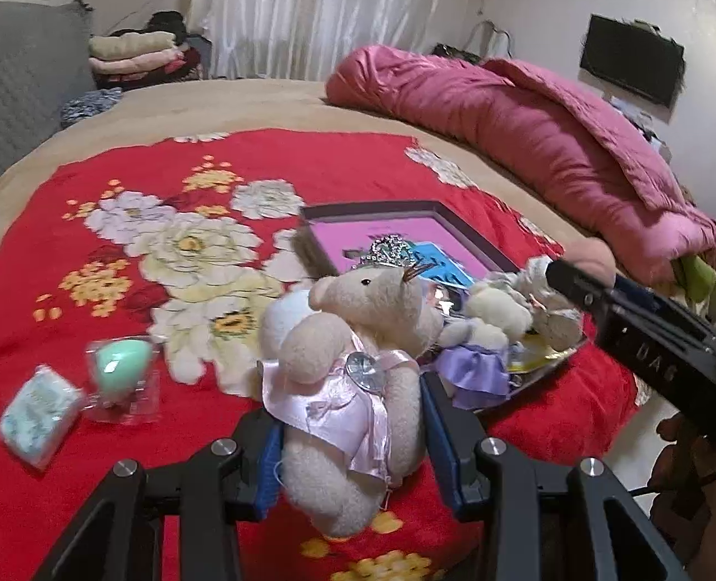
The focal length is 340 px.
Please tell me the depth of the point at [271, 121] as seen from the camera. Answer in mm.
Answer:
Somewhere near 816 mm.
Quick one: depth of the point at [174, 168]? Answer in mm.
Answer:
Close to 518 mm.
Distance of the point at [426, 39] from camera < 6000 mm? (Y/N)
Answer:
Y
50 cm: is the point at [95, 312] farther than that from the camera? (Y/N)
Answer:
N
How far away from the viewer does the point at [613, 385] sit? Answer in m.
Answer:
The point at [613, 385] sits about 0.302 m away.
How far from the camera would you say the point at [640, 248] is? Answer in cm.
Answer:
That's 48.7 cm.
